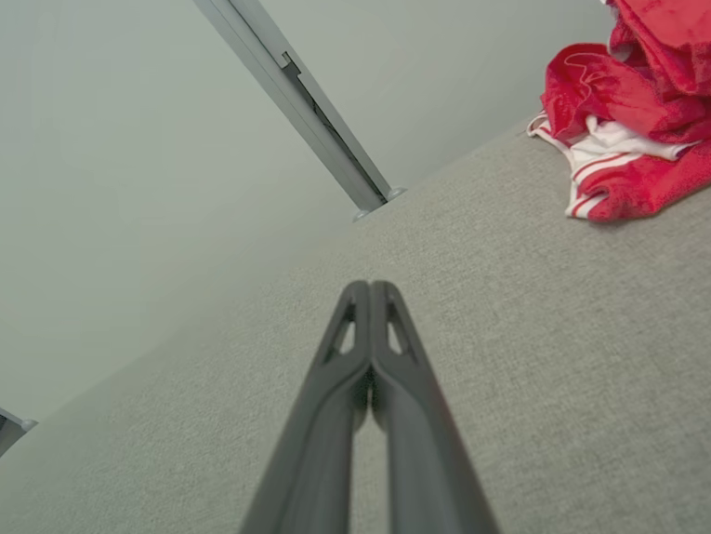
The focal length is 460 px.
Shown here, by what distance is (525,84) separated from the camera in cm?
63.2

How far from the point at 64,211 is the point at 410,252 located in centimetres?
68.0

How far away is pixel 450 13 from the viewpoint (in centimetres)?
58.5

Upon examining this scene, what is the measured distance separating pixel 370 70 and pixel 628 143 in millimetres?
452

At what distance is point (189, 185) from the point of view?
0.733 metres

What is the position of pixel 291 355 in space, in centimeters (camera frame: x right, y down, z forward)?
(-4.5, 6.2, 32.1)

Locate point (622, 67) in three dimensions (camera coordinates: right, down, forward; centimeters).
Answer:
(16.6, -12.5, 27.4)

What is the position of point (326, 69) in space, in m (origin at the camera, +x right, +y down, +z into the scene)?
(-0.040, -0.273, 0.630)

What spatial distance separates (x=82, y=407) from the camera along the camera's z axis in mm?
536

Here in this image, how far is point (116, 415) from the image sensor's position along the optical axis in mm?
441

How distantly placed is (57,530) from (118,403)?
0.131 meters

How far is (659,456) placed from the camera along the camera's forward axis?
0.150 meters

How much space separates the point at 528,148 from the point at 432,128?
1.132 feet

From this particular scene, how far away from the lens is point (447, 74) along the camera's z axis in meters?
0.629

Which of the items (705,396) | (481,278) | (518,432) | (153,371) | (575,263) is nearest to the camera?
(705,396)

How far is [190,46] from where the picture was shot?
0.615 meters

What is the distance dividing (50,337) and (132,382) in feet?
1.907

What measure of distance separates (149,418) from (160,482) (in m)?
0.092

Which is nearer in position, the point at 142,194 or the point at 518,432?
the point at 518,432

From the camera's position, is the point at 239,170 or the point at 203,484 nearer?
the point at 203,484

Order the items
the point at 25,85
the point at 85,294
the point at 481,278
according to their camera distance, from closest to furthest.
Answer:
the point at 481,278
the point at 25,85
the point at 85,294

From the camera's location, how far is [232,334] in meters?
0.411

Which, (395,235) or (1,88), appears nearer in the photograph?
(395,235)
